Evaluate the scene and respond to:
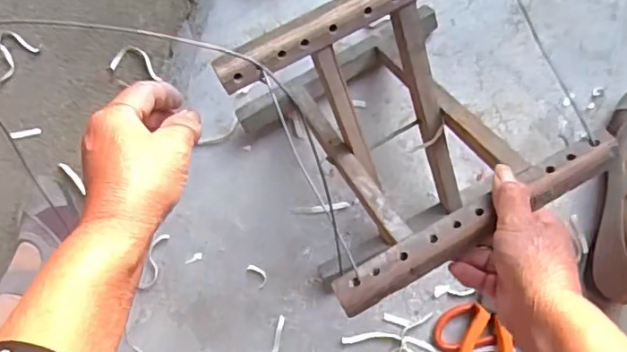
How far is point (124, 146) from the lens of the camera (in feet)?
1.128

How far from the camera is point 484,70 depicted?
2.212ft

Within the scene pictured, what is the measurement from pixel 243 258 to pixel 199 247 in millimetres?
52

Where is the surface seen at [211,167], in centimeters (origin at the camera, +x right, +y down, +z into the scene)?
(-11.8, -1.0, 66.3)

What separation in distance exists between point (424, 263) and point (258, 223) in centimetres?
25.7

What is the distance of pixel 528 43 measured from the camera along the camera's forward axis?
0.671 m

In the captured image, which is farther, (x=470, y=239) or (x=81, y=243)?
(x=470, y=239)

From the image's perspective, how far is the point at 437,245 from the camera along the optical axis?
17.75 inches

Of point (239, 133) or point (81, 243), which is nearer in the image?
point (81, 243)

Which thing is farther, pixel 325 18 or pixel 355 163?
pixel 355 163

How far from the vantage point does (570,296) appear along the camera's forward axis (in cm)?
36.3

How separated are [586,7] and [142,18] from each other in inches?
20.33

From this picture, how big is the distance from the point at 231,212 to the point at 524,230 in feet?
1.148

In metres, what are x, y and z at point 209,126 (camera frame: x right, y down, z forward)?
(-0.123, -0.057, 0.672)

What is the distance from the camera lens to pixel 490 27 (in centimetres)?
67.4

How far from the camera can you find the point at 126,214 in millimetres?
326

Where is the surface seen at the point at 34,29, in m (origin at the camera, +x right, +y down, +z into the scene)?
(-0.347, -0.182, 0.714)

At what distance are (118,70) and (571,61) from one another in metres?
0.528

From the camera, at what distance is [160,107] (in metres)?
0.404

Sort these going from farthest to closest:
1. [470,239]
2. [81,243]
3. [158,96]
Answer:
[470,239]
[158,96]
[81,243]

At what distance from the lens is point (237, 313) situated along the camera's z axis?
649mm

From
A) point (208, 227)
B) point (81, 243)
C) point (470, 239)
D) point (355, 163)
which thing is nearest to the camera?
point (81, 243)

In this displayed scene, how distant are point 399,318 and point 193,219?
259mm
